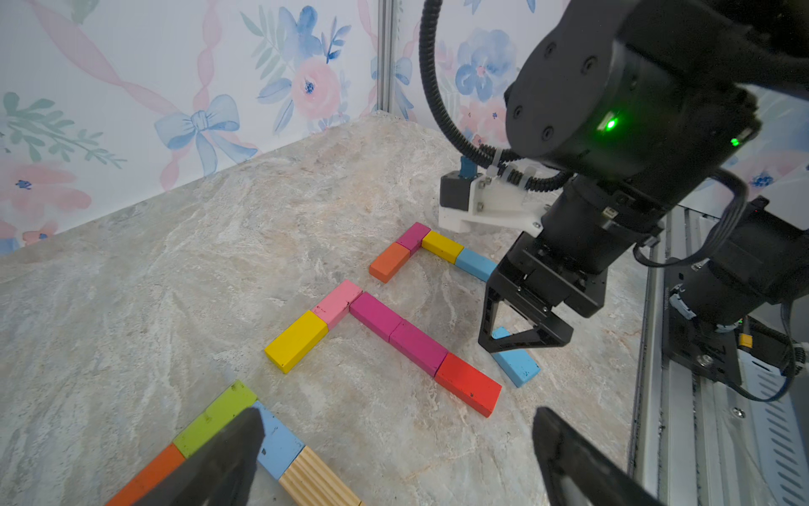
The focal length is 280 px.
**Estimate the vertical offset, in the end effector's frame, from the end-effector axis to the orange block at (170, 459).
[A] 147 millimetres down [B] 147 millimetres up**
[A]

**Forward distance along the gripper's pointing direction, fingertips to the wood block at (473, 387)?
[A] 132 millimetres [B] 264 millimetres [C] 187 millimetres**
[A]

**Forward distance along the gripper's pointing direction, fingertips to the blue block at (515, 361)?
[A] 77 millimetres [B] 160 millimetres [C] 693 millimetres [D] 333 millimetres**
[B]

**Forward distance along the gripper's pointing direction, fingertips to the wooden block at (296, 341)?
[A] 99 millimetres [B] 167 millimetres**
[B]

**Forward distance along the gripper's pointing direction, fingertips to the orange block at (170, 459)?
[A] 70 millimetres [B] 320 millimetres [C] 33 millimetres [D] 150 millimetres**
[A]

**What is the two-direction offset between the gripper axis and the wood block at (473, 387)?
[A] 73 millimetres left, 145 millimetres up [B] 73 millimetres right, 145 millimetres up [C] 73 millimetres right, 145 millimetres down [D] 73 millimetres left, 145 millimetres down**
[C]

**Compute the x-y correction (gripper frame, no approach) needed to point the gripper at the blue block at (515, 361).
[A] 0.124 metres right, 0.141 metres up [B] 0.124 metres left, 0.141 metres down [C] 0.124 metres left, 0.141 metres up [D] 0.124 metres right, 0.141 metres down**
[D]

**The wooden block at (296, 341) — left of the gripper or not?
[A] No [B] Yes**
[B]

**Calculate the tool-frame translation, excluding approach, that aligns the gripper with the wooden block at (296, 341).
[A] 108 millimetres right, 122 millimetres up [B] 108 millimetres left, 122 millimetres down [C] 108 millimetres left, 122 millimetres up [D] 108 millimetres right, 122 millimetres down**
[B]

